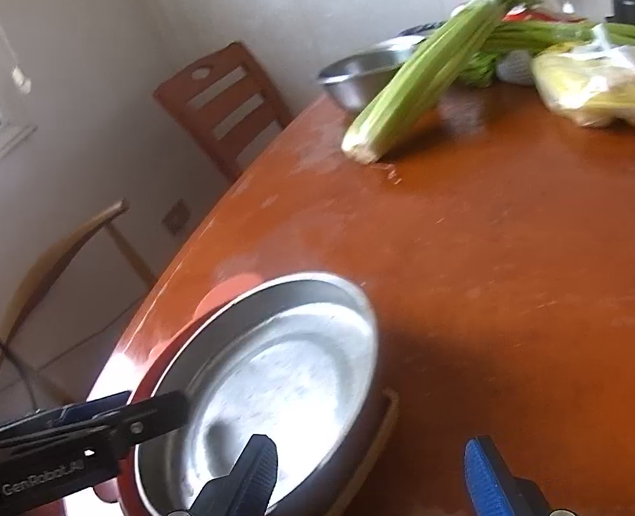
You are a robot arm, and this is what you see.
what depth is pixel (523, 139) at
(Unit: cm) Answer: 32.3 cm
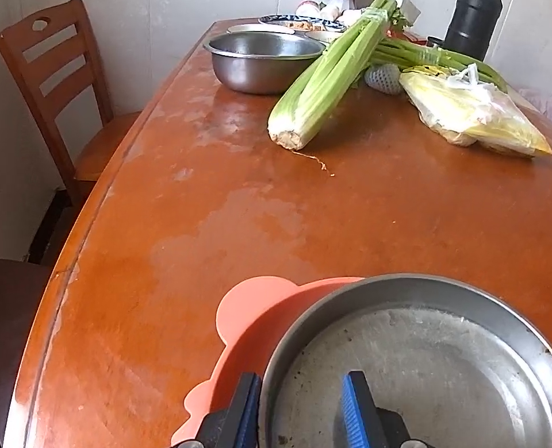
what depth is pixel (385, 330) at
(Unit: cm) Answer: 14.2 cm
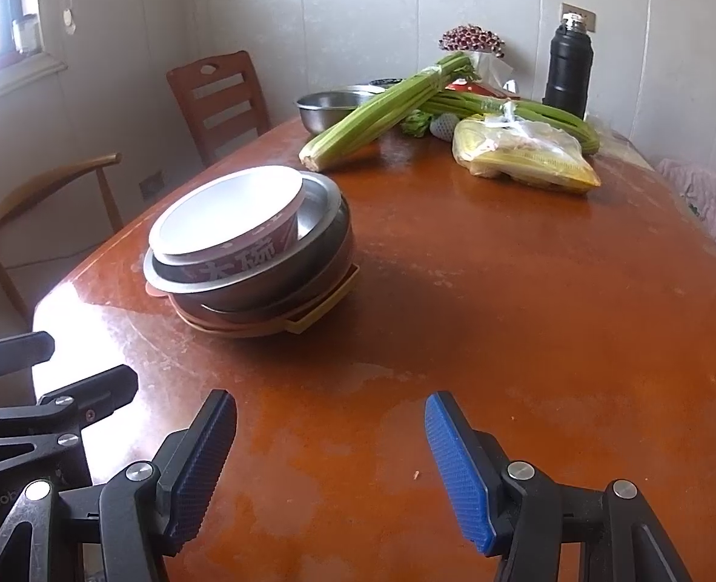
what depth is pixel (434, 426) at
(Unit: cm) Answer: 11.2 cm
